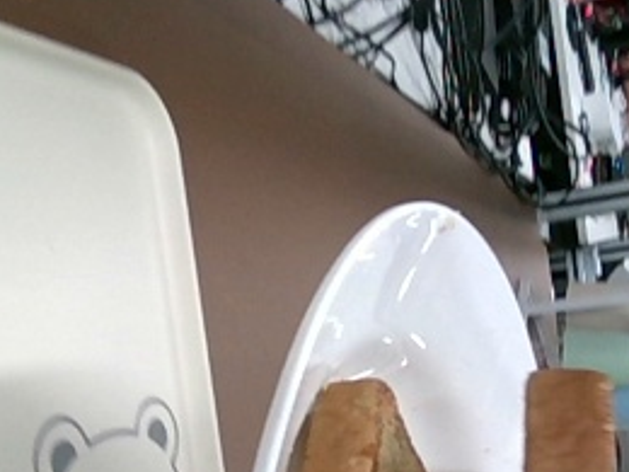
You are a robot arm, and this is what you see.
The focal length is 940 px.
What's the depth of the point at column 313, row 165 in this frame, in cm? around 67.5 centimeters
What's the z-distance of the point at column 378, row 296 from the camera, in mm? around 224 millimeters
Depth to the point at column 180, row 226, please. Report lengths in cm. around 47.5 centimeters
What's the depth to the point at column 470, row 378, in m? around 0.259 meters
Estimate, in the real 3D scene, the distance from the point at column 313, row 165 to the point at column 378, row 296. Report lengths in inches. around 17.9 inches
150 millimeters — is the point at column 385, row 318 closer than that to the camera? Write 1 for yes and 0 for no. 0
